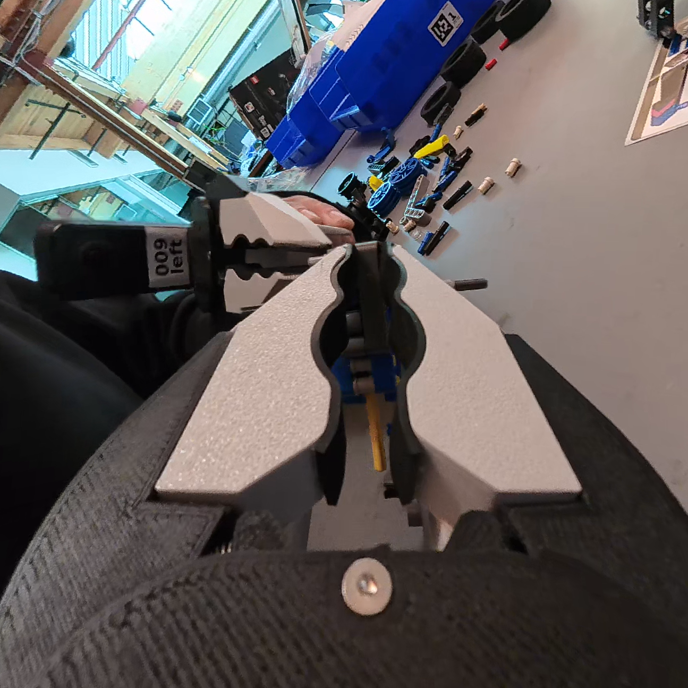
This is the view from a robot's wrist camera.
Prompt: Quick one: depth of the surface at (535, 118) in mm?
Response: approximately 250 mm

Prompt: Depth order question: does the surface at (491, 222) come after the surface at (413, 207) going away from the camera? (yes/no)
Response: no

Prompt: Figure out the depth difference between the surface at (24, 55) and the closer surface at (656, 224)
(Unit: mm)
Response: approximately 3974 mm

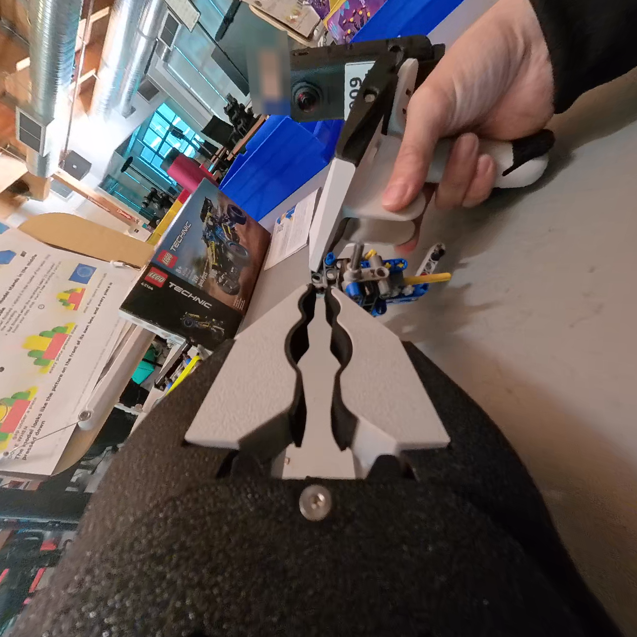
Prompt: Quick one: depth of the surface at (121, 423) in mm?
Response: approximately 1588 mm

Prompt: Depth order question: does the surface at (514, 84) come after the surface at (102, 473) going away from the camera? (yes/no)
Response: no

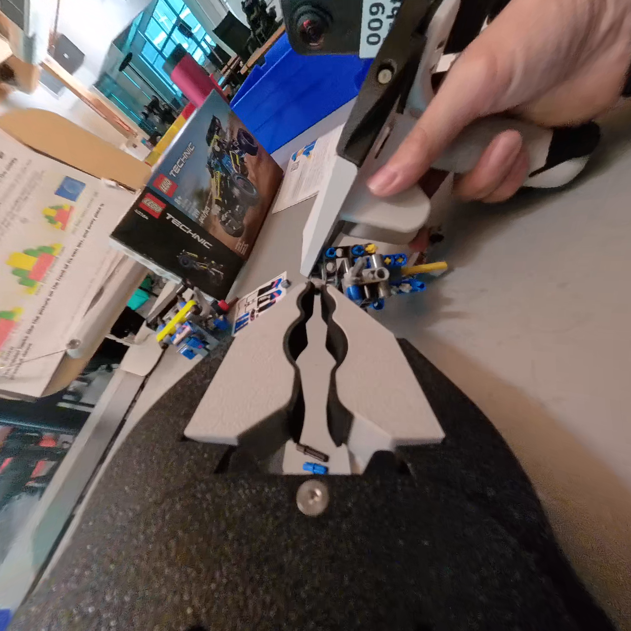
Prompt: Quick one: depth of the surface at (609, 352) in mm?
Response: approximately 112 mm

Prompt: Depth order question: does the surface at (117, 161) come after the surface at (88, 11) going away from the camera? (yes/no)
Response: no

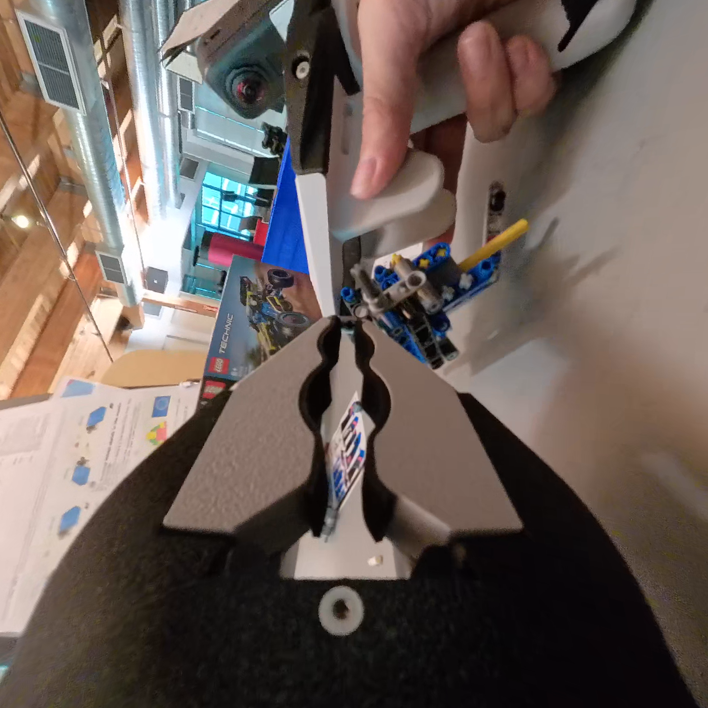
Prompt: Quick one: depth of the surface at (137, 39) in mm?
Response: approximately 4782 mm

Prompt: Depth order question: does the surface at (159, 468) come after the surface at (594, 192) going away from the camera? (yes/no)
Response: no

